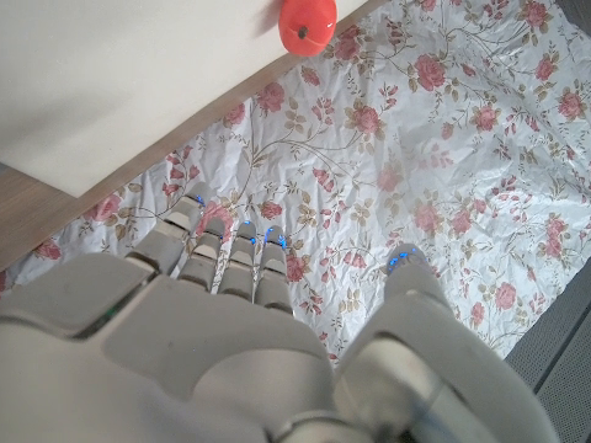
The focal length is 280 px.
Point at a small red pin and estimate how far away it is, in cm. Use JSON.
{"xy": [310, 41], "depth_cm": 27.4}
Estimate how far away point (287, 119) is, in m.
0.555
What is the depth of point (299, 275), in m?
0.555
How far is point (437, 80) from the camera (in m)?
0.617
